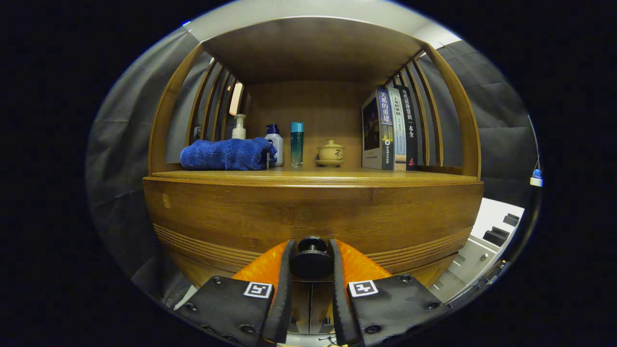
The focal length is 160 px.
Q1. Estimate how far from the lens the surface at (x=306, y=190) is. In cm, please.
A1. 16.1 centimetres.

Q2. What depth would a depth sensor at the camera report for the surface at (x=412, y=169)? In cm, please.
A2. 34.5 centimetres.

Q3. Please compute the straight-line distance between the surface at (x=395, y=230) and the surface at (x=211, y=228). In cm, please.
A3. 23.3 centimetres.

